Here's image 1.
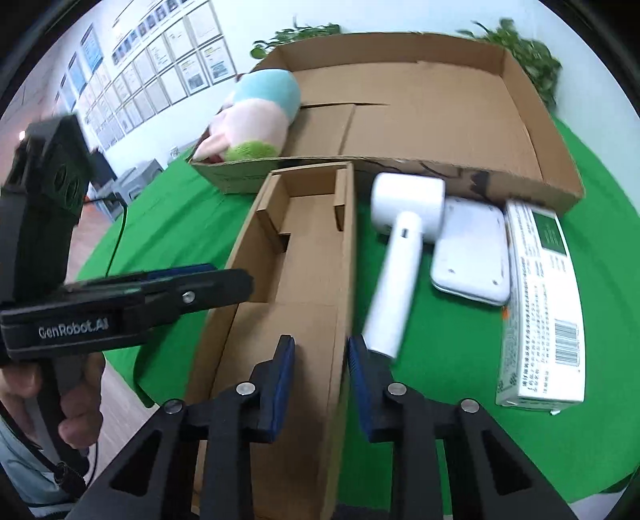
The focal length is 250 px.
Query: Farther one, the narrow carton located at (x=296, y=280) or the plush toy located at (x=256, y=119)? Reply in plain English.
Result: Between the plush toy located at (x=256, y=119) and the narrow carton located at (x=296, y=280), the one that lies farther from the camera is the plush toy.
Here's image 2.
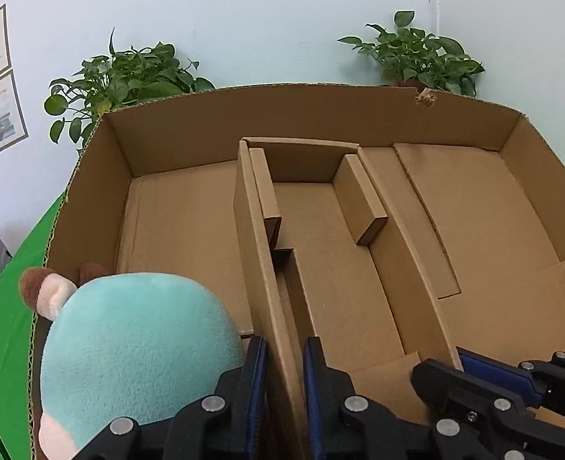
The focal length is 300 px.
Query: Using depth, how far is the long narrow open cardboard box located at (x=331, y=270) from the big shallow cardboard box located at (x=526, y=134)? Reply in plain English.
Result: In the real scene, the long narrow open cardboard box located at (x=331, y=270) and the big shallow cardboard box located at (x=526, y=134) are separated by 12.7 in, point to point.
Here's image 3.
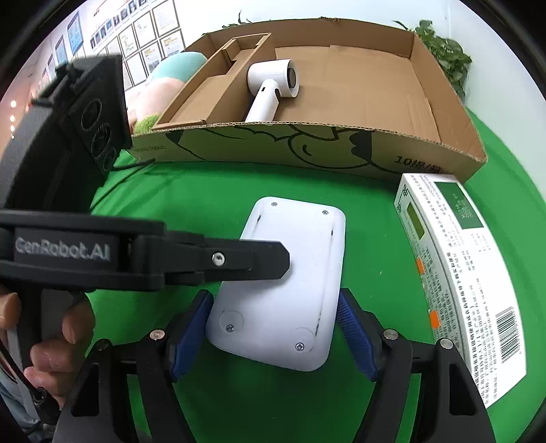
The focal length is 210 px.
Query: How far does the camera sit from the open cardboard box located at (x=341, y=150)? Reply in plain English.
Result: Relative to the camera, the open cardboard box located at (x=341, y=150) sits at a depth of 5.9 in.
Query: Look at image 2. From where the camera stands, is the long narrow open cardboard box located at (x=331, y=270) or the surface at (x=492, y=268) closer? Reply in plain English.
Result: For the long narrow open cardboard box located at (x=331, y=270) versus the surface at (x=492, y=268), closer to the camera is the long narrow open cardboard box located at (x=331, y=270).
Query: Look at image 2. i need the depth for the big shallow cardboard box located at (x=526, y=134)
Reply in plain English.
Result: The big shallow cardboard box located at (x=526, y=134) appears at a camera distance of 10.4 in.
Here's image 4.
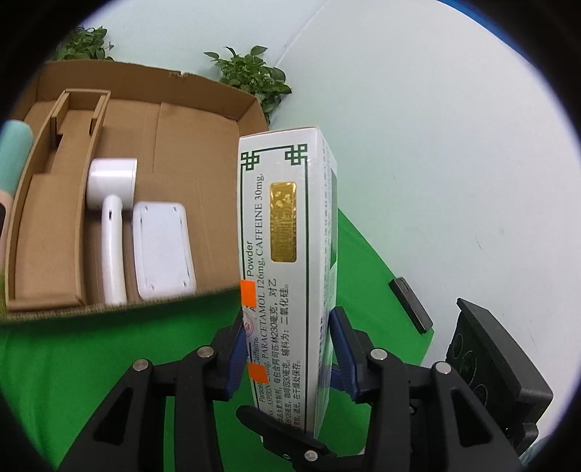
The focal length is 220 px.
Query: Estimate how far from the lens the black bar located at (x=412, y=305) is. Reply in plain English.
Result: From the viewpoint of this photo, the black bar located at (x=412, y=305) is 19.9 in away.
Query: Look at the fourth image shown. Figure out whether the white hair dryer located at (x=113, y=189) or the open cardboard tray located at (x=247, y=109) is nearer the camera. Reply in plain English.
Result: Comparing how far the open cardboard tray located at (x=247, y=109) and the white hair dryer located at (x=113, y=189) are from the camera, the nearer is the white hair dryer.
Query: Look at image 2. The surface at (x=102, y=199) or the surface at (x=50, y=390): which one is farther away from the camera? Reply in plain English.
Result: Between the surface at (x=50, y=390) and the surface at (x=102, y=199), the one that lies farther from the camera is the surface at (x=102, y=199).
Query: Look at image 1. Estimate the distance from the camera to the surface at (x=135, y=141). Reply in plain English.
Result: The estimated depth of the surface at (x=135, y=141) from the camera is 75.3 in.
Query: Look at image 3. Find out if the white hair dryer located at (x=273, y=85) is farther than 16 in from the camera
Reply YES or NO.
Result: NO.
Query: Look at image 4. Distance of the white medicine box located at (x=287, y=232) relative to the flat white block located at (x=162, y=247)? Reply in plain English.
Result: The segment joining the flat white block located at (x=162, y=247) and the white medicine box located at (x=287, y=232) has a length of 7.0 in.
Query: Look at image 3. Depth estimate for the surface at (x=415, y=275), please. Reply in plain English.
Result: The scene depth at the surface at (x=415, y=275) is 4.7 in.
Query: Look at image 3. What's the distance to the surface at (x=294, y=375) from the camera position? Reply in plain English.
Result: From where the picture was taken, the surface at (x=294, y=375) is about 3.9 in away.
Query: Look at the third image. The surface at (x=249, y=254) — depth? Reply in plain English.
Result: The surface at (x=249, y=254) appears at a camera distance of 3.3 in.
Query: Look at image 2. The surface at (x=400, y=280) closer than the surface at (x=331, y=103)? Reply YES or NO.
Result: YES.
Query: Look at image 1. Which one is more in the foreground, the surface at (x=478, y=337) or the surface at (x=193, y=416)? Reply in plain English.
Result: Out of the surface at (x=478, y=337) and the surface at (x=193, y=416), closest to the camera is the surface at (x=193, y=416).
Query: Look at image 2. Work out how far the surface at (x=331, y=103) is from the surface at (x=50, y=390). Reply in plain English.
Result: A string stretched from the surface at (x=331, y=103) to the surface at (x=50, y=390) would measure 11.1 in.
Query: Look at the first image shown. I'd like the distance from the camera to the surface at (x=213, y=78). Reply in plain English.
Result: The camera sees the surface at (x=213, y=78) at a depth of 48.3 in.
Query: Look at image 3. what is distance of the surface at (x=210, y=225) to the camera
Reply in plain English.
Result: Measured from the camera, the surface at (x=210, y=225) is 6.8 in away.
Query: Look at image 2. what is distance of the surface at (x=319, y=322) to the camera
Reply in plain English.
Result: Looking through the camera, the surface at (x=319, y=322) is about 5.9 in away.
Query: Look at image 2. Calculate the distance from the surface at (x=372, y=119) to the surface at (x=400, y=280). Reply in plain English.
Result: The 3D distance between the surface at (x=372, y=119) and the surface at (x=400, y=280) comes to 7.3 in.
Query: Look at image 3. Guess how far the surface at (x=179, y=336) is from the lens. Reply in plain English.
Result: The camera is separated from the surface at (x=179, y=336) by 2.8 in.
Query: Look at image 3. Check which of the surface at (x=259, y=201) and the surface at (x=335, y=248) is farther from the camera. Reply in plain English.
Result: Looking at the surface at (x=259, y=201) and the surface at (x=335, y=248), the one further back is the surface at (x=259, y=201).
